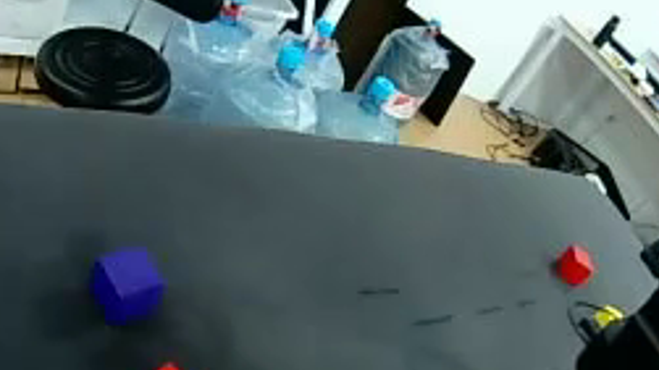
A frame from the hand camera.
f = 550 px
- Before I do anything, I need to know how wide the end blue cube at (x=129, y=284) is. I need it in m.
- Around 0.038 metres across.
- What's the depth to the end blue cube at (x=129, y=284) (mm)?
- Approximately 302 millimetres.
